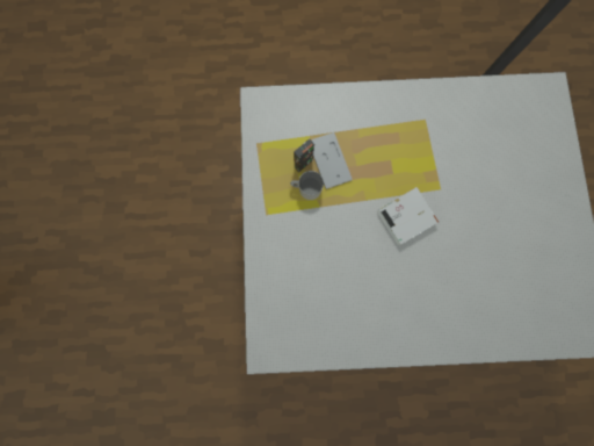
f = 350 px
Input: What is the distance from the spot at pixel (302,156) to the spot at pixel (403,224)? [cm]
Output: 39
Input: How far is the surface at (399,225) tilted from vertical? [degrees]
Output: 89
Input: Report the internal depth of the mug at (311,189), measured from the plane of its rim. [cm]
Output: 7
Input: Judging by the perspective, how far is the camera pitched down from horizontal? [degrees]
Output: 81
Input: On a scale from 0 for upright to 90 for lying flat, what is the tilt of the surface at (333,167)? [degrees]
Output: 90
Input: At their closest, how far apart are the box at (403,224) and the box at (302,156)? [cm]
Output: 27
